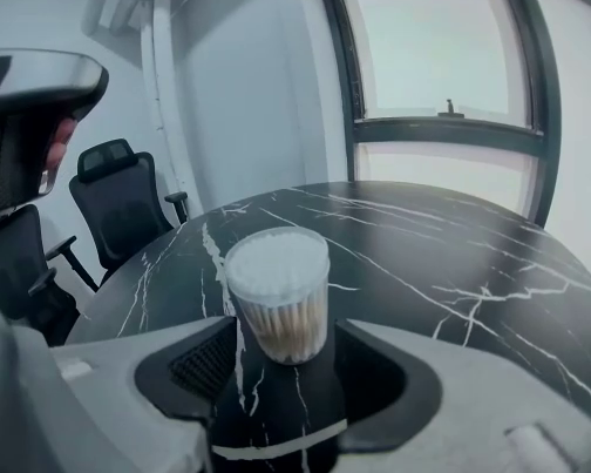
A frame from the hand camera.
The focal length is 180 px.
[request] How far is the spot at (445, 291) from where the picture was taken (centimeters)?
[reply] 13.6 cm
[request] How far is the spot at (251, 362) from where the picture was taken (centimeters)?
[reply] 10.9 cm
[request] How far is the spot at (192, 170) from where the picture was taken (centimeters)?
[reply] 76.7 cm
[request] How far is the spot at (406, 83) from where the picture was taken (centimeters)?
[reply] 55.5 cm
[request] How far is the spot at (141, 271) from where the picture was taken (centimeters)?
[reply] 22.6 cm
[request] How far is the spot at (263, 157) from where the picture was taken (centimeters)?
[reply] 70.3 cm
